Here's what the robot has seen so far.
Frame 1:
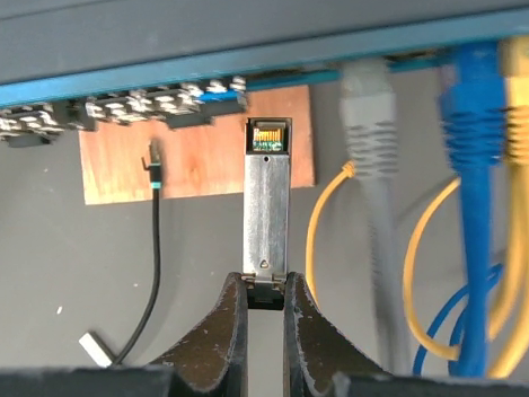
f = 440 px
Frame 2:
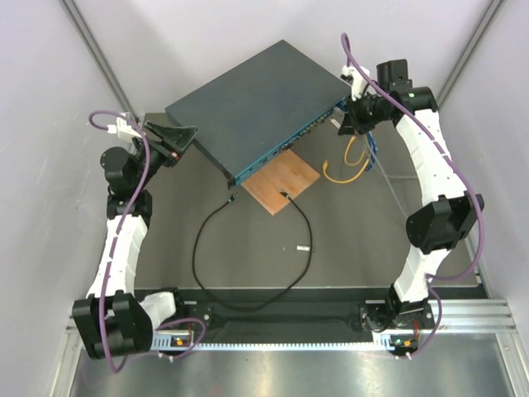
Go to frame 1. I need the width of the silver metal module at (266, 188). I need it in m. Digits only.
0.013

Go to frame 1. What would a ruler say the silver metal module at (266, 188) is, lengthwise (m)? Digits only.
0.048

